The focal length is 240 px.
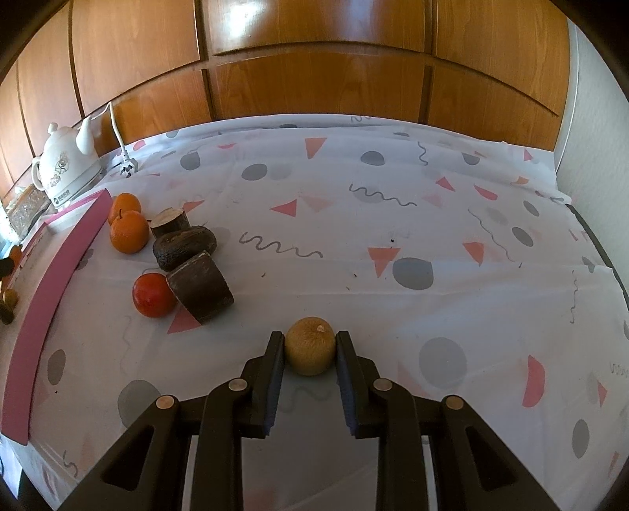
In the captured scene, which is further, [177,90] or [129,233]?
[177,90]

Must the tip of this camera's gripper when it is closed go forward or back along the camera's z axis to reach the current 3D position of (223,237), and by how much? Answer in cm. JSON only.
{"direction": "forward", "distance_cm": 5.6}

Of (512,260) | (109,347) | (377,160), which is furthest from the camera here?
(377,160)

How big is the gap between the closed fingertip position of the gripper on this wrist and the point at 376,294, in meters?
0.05

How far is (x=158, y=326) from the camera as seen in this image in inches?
5.11

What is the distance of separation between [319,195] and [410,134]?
24.7cm

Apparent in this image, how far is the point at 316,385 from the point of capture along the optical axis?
10.9 centimetres

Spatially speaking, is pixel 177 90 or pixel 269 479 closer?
pixel 269 479

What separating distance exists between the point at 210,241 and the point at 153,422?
0.12 meters

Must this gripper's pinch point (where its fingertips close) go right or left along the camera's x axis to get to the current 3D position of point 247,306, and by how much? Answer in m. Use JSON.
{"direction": "left", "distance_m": 0.038}

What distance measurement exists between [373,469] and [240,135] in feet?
1.38

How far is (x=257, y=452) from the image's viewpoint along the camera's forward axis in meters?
0.09

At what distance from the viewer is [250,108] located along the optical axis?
35.4cm

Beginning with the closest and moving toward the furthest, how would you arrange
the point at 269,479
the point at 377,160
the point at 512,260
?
the point at 269,479, the point at 512,260, the point at 377,160

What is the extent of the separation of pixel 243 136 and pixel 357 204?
243mm

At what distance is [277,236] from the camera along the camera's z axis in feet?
0.60

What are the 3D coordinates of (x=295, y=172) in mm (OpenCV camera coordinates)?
(-14, -112, 249)

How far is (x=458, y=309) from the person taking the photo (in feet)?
0.43

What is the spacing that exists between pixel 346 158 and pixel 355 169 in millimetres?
24

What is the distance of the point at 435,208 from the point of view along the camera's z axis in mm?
206

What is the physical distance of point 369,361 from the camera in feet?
0.32

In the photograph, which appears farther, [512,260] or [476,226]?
[476,226]

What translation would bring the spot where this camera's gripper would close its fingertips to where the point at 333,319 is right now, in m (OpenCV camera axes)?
(0.013, -0.011, 0.004)

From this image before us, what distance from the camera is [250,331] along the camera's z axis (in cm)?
12.9

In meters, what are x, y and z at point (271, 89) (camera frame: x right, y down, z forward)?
(-0.064, -0.321, 0.326)

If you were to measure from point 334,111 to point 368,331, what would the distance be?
15.31 inches

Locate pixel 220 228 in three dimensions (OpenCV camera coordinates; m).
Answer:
(-0.075, -0.039, 0.194)
